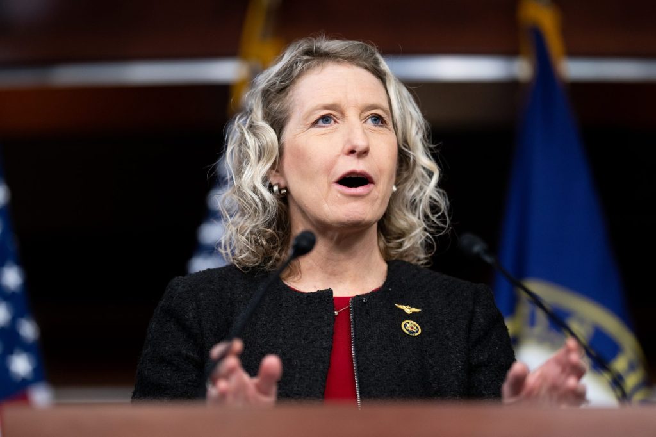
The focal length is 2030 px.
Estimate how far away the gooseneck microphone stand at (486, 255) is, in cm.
193.5
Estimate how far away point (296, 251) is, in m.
1.906
